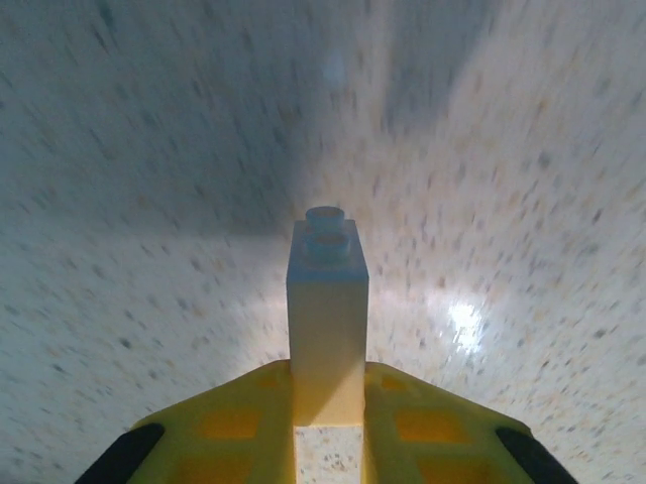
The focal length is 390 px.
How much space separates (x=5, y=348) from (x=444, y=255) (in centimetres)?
15.8

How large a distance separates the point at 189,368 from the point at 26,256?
66mm

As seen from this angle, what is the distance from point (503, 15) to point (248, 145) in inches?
3.23

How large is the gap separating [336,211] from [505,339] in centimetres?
9.2

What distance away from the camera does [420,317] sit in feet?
0.47

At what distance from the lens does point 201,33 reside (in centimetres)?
10.8

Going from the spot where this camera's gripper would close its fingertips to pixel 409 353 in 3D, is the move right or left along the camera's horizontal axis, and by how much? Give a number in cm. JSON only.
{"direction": "right", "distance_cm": 3.1}

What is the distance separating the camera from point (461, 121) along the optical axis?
0.12 m

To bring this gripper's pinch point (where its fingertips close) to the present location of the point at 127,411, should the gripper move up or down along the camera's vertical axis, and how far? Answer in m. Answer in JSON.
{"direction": "down", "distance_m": 0.032}

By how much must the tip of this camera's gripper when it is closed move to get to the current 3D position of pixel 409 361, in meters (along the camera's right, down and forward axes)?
(0.031, 0.011, 0.056)

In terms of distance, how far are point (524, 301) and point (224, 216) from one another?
0.11 metres

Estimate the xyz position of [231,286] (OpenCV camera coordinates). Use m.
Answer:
(-0.031, 0.016, 0.135)

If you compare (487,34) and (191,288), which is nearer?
(487,34)

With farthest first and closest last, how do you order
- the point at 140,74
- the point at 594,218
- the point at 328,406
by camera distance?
the point at 594,218, the point at 140,74, the point at 328,406

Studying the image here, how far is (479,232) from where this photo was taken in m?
0.13

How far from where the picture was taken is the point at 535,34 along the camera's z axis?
0.11 meters

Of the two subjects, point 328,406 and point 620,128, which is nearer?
point 328,406

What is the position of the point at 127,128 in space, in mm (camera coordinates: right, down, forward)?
(-58, -34, 116)

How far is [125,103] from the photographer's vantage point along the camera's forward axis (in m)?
0.11

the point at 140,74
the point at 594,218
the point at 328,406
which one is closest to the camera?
the point at 328,406

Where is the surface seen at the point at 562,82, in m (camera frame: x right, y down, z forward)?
(0.072, -0.048, 0.117)

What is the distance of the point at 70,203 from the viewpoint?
0.12m

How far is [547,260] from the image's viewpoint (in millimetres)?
137

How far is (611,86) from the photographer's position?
0.389 feet

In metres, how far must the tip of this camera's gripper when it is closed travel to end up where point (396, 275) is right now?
0.05

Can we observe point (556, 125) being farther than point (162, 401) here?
No

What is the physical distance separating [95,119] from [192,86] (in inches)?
1.21
